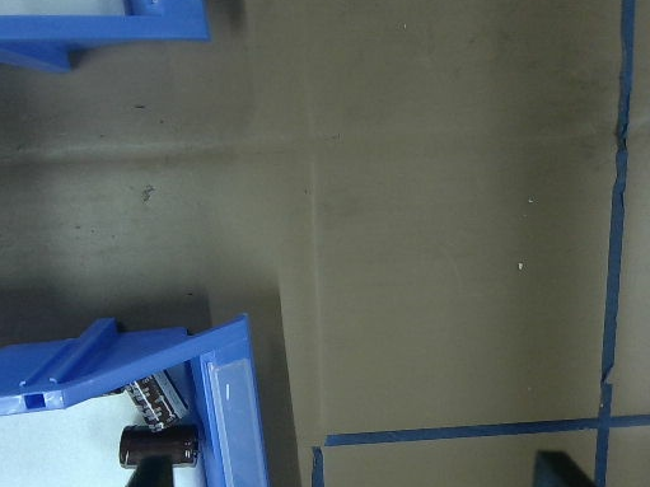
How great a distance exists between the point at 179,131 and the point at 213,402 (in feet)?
0.633

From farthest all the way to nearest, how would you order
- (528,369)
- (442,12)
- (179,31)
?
(528,369), (442,12), (179,31)

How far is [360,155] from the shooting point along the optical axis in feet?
1.430

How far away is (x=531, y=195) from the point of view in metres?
0.450

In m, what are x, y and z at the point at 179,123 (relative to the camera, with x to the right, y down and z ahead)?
(-0.105, -0.086, 0.423)

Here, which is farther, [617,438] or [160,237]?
[617,438]

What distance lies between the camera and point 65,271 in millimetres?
436

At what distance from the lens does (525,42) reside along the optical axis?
0.430 metres

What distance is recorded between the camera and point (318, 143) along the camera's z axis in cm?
43.2

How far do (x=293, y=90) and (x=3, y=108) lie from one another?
8.12 inches

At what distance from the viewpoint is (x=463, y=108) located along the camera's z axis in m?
0.435

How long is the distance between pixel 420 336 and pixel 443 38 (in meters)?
0.223

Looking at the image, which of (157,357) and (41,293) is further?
(41,293)

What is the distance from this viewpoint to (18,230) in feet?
1.406

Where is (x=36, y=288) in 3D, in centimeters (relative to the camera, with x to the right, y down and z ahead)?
(-21.8, 3.4, 43.7)

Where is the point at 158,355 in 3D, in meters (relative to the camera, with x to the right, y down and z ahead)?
(-0.102, 0.069, 0.356)

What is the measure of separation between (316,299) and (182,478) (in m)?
0.173

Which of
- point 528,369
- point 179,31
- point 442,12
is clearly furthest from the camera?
point 528,369

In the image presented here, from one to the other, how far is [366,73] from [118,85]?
6.96 inches

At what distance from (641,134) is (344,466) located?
13.66 inches

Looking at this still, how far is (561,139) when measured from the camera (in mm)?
444

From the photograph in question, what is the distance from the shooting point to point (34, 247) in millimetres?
432

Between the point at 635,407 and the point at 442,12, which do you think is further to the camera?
the point at 635,407
